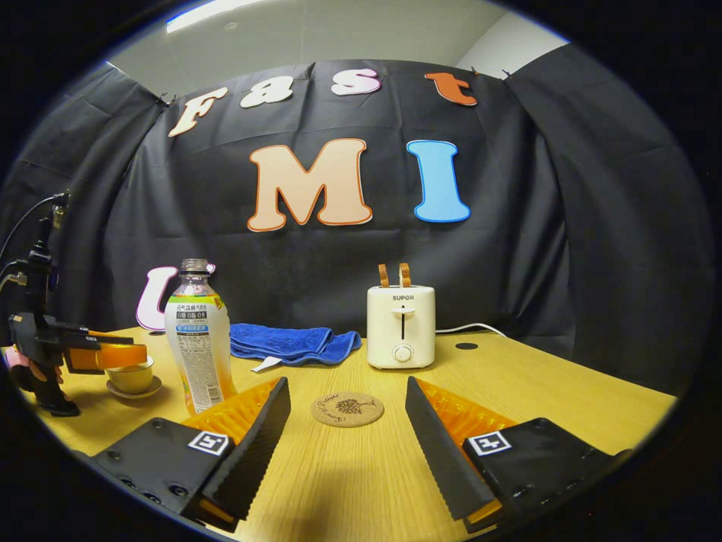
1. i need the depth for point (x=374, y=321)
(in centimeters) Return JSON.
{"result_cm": 44.5}
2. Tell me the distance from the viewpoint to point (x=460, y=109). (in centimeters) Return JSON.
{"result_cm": 72.3}
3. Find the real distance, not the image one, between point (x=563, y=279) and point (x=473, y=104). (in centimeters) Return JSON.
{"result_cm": 83.7}
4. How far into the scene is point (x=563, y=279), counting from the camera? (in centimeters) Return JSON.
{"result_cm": 62.9}
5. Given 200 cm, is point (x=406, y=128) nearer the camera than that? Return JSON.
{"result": true}
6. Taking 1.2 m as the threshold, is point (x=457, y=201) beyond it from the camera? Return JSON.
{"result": false}
